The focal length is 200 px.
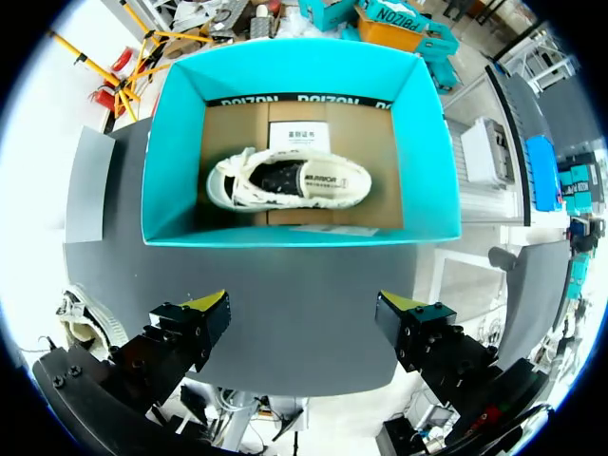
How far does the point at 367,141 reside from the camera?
342mm

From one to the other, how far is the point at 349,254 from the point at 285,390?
0.36 metres

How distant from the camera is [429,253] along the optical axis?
1030mm

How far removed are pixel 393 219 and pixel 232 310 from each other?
35.0 centimetres

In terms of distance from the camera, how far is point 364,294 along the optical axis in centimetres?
35.2

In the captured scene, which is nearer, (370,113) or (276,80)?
(276,80)

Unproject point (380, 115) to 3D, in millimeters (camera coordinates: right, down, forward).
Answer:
(153, -222, 340)

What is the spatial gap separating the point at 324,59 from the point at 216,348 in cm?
58.4

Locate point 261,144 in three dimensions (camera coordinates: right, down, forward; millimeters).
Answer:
(-79, -149, 344)

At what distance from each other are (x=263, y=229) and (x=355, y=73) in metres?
0.30

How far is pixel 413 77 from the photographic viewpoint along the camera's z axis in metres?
0.23

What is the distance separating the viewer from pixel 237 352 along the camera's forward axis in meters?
0.35

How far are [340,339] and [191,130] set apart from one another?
49.1 centimetres

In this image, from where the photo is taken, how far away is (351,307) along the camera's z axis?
0.35 meters

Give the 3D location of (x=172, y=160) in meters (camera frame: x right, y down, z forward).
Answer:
(-0.203, -0.101, 0.249)

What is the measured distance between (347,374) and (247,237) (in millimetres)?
385

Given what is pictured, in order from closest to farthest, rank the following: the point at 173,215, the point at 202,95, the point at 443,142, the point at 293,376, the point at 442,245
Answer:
1. the point at 443,142
2. the point at 173,215
3. the point at 202,95
4. the point at 293,376
5. the point at 442,245

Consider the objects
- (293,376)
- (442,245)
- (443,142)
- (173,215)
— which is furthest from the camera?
(442,245)

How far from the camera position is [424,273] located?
40.75 inches

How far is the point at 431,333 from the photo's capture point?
0.06 meters

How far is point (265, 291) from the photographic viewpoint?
1.148ft

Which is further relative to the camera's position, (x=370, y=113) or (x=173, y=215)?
(x=370, y=113)

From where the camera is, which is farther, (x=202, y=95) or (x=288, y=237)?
(x=202, y=95)
